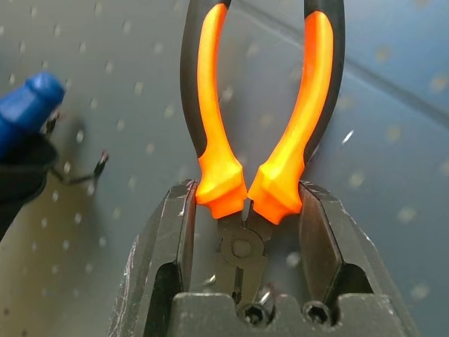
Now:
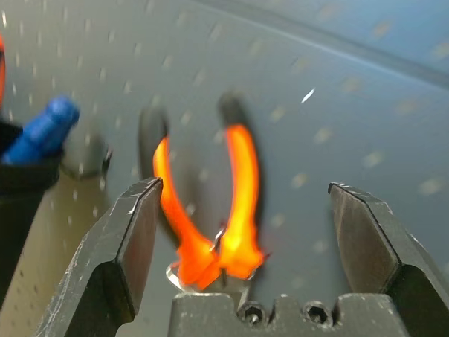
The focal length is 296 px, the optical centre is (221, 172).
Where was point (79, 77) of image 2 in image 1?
[78, 65]
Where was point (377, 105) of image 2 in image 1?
[424, 157]
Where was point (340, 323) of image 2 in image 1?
on the gripper
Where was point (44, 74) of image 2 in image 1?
[34, 54]
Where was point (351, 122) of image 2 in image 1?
[394, 171]
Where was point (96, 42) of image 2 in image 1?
[105, 29]
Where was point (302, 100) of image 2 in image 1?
[343, 138]
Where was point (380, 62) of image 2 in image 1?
[435, 113]
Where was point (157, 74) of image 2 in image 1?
[175, 79]
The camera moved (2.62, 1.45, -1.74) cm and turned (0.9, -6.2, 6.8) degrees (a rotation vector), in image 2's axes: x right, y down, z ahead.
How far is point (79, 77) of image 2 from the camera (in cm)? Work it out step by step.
Same point in image 1: (78, 65)
Lens distortion: small
With the camera's turn undone = (78, 65) rotated by (-0.9, 6.2, -6.8) degrees = (106, 90)
Parallax in x = 106 - 79 = 27 px
Pixels from centre = 106 - 221 = -115 px
Depth = (focal length * move right - pixels from centre * move ahead) / parallax = (296 * 2.62 - (-115) * (-1.74)) / 27 = (775.52 - 200.1) / 27 = 575.42 / 27 = 21.3 cm
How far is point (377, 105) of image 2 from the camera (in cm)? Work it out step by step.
Same point in image 1: (424, 157)
Lens distortion: small
With the camera's turn undone = (424, 157) rotated by (-0.9, 6.2, -6.8) degrees = (471, 133)
Parallax in x = 471 - 377 = 94 px
Pixels from centre = 471 - 221 = 250 px
Depth = (focal length * move right - pixels from centre * move ahead) / parallax = (296 * 2.62 - 250 * (-1.74)) / 94 = (775.52 - (-435)) / 94 = 1210.52 / 94 = 12.9 cm
